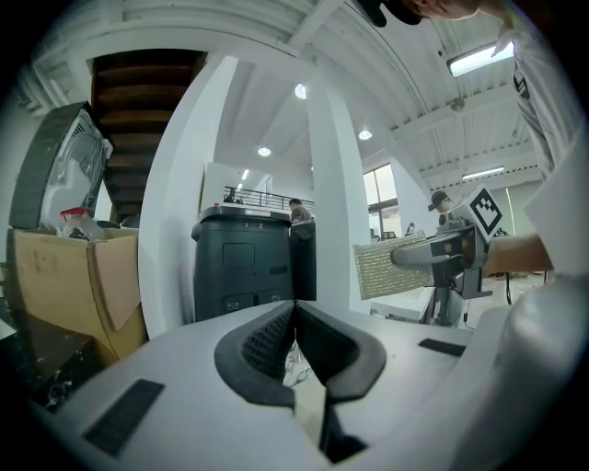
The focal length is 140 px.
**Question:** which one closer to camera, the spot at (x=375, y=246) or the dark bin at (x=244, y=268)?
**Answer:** The spot at (x=375, y=246)

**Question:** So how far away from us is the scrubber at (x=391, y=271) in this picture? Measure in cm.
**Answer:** 19.8 cm

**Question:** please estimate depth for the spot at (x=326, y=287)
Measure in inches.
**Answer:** 29.8 in

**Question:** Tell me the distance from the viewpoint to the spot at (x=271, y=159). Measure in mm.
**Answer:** 5106 mm

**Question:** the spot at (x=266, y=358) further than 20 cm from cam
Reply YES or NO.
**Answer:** NO

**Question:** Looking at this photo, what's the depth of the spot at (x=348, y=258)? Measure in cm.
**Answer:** 64.0 cm

